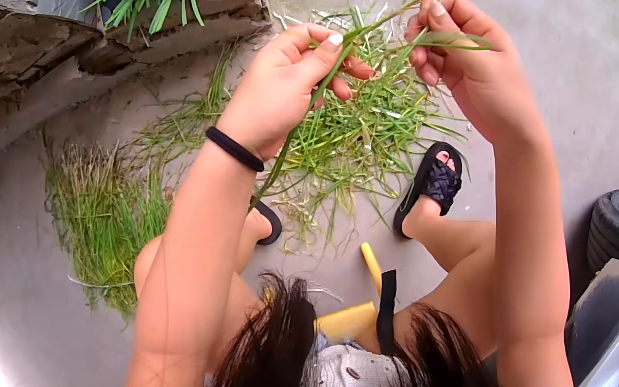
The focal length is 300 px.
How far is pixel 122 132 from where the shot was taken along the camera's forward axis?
708 millimetres

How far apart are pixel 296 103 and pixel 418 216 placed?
0.503 metres

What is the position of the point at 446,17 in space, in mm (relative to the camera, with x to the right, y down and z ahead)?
(95, -122, 162)

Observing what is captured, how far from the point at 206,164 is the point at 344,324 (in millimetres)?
439

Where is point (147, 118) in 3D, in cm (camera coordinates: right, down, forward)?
(-42.4, -21.1, 69.4)

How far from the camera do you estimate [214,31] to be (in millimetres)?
545

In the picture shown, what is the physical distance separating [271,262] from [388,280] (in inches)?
13.41

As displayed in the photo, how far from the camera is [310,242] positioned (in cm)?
75.4

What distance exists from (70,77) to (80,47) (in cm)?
7.8

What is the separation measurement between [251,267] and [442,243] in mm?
507

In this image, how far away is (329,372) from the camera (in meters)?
0.261

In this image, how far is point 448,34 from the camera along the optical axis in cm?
16.5

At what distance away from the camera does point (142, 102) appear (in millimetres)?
688

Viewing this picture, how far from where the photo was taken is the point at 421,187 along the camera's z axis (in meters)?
0.642

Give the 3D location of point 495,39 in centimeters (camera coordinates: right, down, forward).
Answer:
(12.7, -10.7, 15.3)

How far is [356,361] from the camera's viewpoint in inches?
11.32

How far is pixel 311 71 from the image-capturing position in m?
0.197
